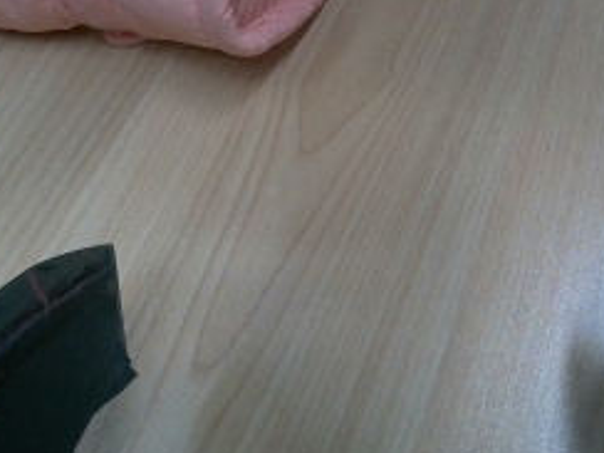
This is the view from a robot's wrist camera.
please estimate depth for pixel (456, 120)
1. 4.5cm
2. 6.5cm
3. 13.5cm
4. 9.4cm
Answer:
3
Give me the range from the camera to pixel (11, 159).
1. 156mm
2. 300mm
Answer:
1
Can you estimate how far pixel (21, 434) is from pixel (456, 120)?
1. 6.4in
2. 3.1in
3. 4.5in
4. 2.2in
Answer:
3
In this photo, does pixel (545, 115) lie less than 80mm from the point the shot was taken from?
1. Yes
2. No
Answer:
2
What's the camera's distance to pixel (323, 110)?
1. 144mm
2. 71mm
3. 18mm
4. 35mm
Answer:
1
